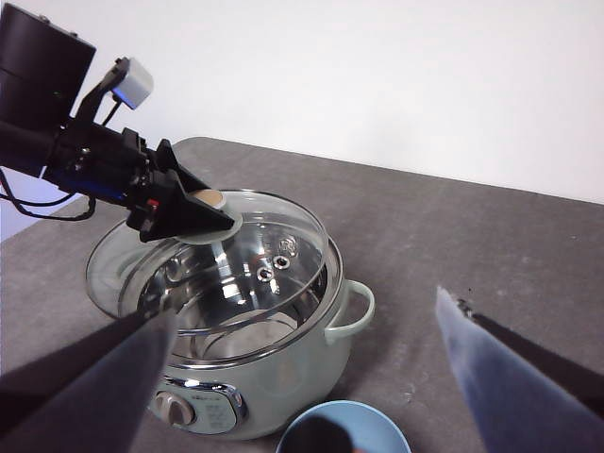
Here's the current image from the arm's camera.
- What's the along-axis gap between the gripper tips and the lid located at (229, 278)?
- For the fingertips to be even with the lid located at (229, 278), the arm must advance 13.8 inches.
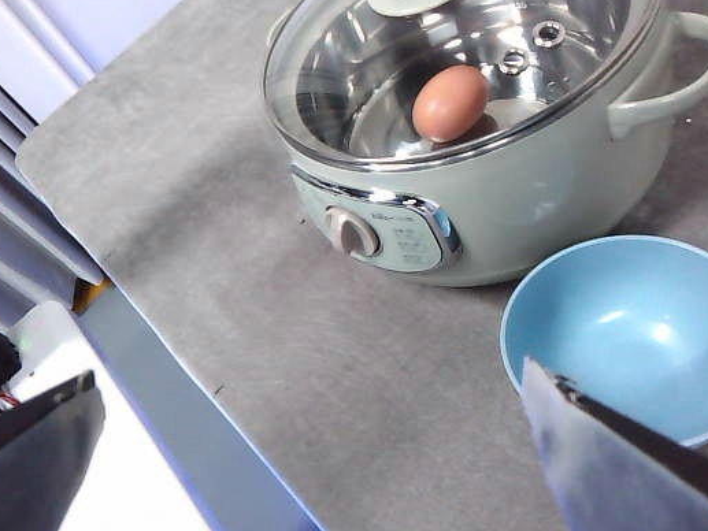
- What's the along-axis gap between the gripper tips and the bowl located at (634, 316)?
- For the fingertips to be even with the bowl located at (634, 316), the arm must advance 7.9 inches.
